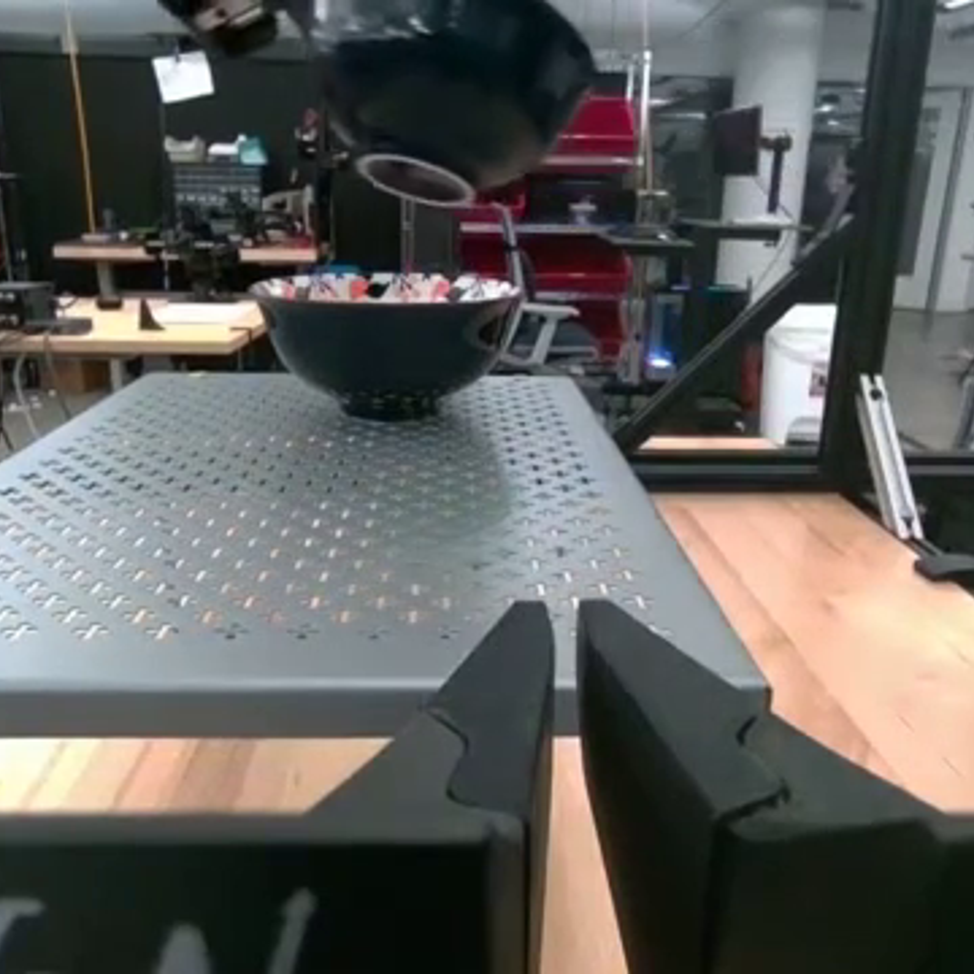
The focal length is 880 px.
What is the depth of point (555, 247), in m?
3.999
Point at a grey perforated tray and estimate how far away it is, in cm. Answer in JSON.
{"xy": [231, 566], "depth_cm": 23.6}
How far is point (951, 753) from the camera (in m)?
0.418
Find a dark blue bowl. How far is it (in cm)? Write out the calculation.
Location: (388, 339)
Edge pixels: (275, 344), (503, 350)
Size in pixels = √((503 - 275)² + (350 - 344)²) = 228 px
Actual size ≈ 9.6 cm
Depth = focal length × actual size / size in pixels = 880 × 9.6 / 228 = 37.1 cm
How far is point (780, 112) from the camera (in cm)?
391.7
